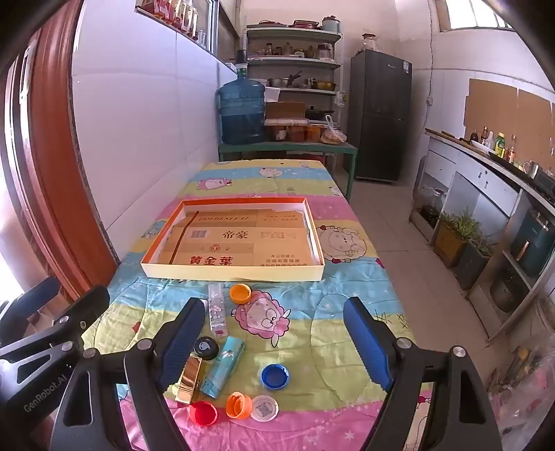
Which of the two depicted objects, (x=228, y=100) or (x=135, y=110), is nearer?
(x=135, y=110)

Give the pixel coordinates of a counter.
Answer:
(486,166)

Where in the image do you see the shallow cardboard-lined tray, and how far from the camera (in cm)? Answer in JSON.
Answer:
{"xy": [232, 272], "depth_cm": 31.2}

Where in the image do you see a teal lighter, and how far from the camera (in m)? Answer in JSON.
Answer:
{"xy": [223, 365], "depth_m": 0.208}

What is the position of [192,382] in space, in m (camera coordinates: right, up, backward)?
(-0.090, -0.151, -0.182)

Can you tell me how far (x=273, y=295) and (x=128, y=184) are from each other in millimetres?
380

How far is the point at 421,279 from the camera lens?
99.5cm

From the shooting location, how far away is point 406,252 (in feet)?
3.88

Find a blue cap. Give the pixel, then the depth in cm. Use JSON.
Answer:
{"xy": [274, 376], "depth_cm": 20.7}

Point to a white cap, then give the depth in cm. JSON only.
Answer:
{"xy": [264, 408], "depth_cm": 17.5}

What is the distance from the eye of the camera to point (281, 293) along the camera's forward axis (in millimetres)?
304

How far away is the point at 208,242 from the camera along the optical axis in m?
0.40

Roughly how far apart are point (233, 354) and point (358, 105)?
2.30m

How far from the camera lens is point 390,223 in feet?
4.80

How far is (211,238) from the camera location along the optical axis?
1.319 feet

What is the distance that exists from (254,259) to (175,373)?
299 millimetres

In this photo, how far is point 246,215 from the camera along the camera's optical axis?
1.576 feet

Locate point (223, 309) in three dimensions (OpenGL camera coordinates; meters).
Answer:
(-0.069, -0.088, -0.266)

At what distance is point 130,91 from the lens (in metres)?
0.30

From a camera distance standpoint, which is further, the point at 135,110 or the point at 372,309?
the point at 135,110

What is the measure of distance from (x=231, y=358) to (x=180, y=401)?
81 mm

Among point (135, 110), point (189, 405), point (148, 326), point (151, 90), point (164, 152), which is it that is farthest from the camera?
point (164, 152)
